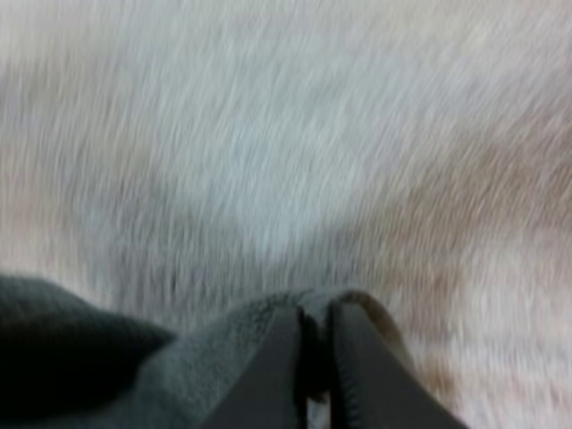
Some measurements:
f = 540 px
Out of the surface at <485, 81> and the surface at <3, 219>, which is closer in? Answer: surface at <485, 81>
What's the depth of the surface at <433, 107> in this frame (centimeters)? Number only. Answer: 22.9
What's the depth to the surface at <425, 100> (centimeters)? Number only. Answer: 23.0
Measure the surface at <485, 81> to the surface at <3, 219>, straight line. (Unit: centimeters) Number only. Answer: 30.6
